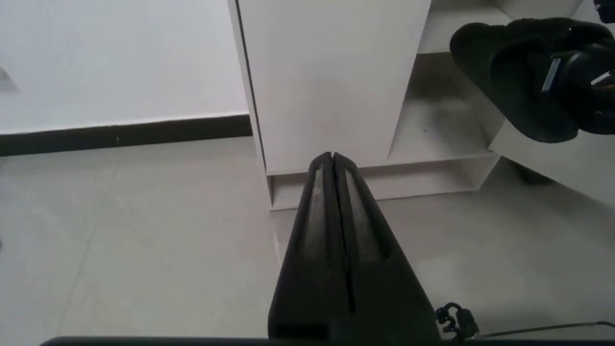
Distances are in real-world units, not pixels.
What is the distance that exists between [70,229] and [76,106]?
0.248 m

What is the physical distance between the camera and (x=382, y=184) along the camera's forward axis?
2.147ft

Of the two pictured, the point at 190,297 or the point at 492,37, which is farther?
the point at 190,297

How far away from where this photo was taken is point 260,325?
503mm

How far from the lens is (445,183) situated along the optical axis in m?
0.666

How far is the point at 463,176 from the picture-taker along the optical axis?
2.209 ft

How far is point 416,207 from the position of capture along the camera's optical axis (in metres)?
0.639

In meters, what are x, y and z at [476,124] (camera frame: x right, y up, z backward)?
(0.335, 0.105, -0.604)

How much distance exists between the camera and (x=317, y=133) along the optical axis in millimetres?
472

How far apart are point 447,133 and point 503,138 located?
0.311 feet

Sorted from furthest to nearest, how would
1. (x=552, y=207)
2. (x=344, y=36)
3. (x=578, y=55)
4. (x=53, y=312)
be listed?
(x=552, y=207), (x=53, y=312), (x=344, y=36), (x=578, y=55)

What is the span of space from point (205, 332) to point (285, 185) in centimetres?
29.3

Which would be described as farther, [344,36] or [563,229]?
[563,229]

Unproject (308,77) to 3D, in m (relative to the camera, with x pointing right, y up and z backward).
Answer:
(0.006, 0.128, -0.396)

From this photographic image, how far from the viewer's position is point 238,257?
22.55 inches

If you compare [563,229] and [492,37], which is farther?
[563,229]

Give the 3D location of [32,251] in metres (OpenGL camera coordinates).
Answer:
(-0.508, -0.136, -0.580)

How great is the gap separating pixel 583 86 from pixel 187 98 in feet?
2.046

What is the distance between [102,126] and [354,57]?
572 mm

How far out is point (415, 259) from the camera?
1.874ft

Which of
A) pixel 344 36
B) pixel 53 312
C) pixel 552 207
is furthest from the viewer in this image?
pixel 552 207

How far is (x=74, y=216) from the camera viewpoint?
24.32 inches

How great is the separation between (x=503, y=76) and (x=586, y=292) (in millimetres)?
475
